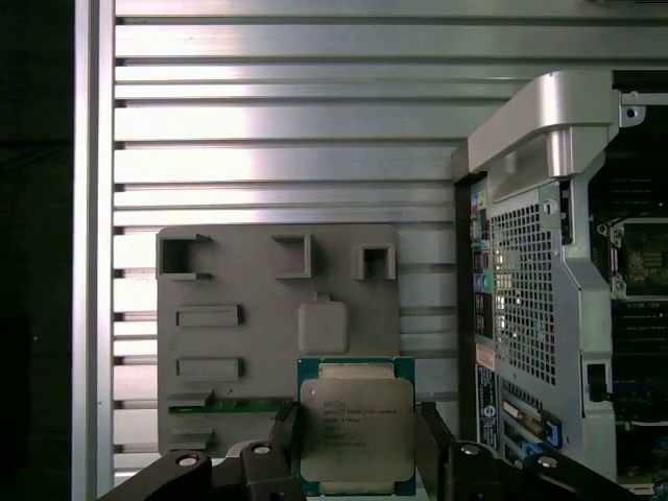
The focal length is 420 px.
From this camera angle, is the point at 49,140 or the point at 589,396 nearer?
the point at 589,396

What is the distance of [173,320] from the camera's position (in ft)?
1.216

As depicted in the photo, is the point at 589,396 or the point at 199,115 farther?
the point at 199,115

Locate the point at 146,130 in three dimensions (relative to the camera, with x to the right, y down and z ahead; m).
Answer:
(-0.174, -0.117, 0.385)

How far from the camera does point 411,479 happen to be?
15.5 centimetres

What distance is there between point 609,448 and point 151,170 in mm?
399

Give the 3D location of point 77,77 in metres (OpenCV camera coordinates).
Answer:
(-0.240, -0.168, 0.384)

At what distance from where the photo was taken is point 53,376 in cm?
118.8

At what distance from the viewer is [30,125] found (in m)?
1.204

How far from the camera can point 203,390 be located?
1.209 ft

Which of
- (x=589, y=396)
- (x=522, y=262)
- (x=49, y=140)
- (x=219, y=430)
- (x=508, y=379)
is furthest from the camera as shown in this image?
(x=49, y=140)

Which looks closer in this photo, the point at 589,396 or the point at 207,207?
the point at 589,396

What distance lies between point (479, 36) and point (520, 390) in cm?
32.4

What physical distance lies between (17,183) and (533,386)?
56.82 inches

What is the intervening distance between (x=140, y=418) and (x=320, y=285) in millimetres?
204

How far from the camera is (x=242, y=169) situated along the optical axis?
385mm

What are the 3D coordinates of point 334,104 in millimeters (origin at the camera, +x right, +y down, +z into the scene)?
(2, -143, 389)

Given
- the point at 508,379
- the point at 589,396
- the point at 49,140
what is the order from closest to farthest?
the point at 589,396, the point at 508,379, the point at 49,140

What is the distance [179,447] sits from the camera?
35.4cm

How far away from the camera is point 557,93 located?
222 millimetres

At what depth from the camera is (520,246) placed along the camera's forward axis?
0.932ft

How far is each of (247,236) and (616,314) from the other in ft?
1.115

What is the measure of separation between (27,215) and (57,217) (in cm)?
8.9
